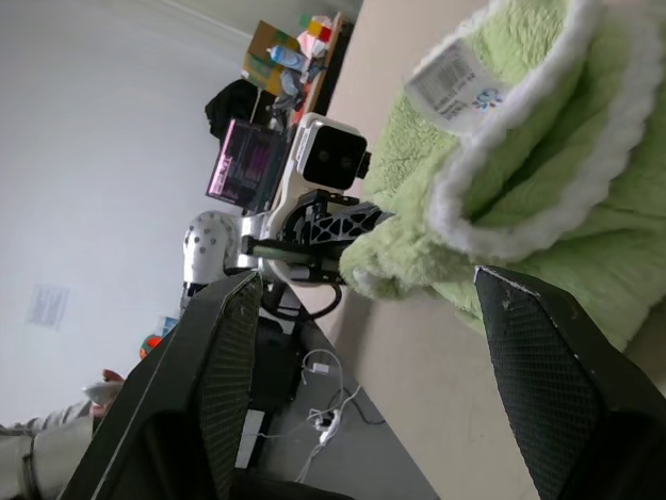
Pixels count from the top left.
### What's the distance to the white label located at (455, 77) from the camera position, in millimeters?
about 170mm

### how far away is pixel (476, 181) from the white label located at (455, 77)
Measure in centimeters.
about 7cm

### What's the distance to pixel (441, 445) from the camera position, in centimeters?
about 21cm

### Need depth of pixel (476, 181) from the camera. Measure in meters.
about 0.12m

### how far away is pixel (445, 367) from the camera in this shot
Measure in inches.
about 9in

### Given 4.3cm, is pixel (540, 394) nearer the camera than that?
no

